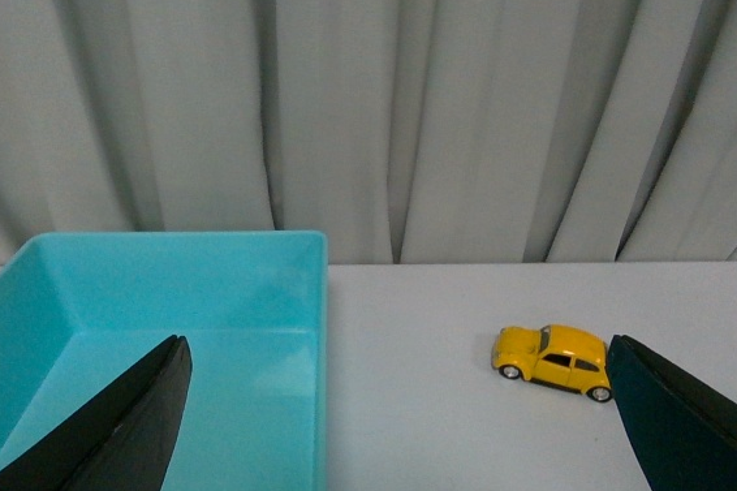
In the gripper frame, how far must I translate up or down so I'm aligned with the toy seen at (554,361)?
225 millimeters down.

does the gripper need to shift right to line up with the toy seen at (554,361)
Return a boolean.
True

